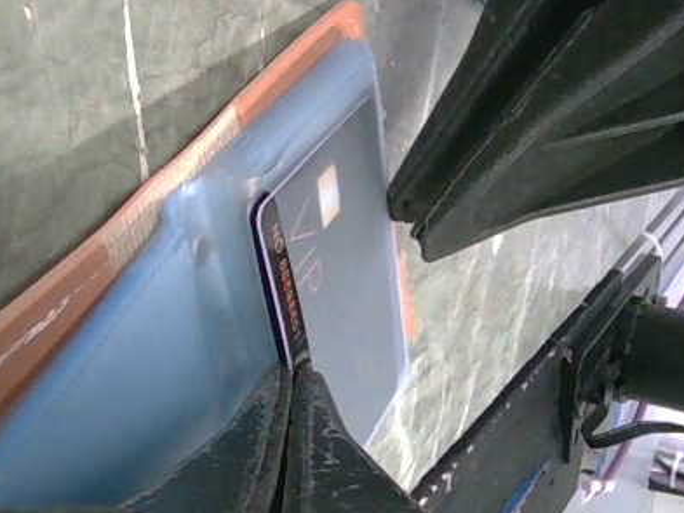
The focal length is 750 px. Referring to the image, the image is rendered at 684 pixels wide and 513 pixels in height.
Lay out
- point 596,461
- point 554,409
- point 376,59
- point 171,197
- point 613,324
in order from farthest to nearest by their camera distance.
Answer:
point 596,461 → point 613,324 → point 554,409 → point 376,59 → point 171,197

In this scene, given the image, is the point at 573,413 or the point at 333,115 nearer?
the point at 333,115

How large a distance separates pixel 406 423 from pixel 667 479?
2.040ft

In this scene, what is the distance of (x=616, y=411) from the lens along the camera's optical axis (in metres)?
0.497

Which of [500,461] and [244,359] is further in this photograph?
[500,461]

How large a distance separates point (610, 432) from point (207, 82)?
0.409 m

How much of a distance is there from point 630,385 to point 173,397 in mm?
379

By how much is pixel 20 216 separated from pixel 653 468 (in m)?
0.784

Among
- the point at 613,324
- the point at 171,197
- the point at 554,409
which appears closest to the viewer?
the point at 171,197

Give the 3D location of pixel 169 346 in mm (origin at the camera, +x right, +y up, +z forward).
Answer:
(-33, -18, 144)

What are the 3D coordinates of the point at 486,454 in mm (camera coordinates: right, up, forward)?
(63, -87, 325)

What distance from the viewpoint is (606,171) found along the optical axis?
18.5cm

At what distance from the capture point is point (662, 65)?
0.543ft

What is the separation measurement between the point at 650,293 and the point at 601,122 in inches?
15.97

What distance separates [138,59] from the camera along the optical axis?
0.134m

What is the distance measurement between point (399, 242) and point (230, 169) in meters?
0.090

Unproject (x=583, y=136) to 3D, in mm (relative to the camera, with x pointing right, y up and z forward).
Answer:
(53, 26, 166)

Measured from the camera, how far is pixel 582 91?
0.152 m

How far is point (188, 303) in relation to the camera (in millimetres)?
146

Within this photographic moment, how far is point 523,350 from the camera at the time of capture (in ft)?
1.130

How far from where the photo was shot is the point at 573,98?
0.153 meters

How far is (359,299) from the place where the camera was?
19.1cm

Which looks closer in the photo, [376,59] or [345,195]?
[345,195]
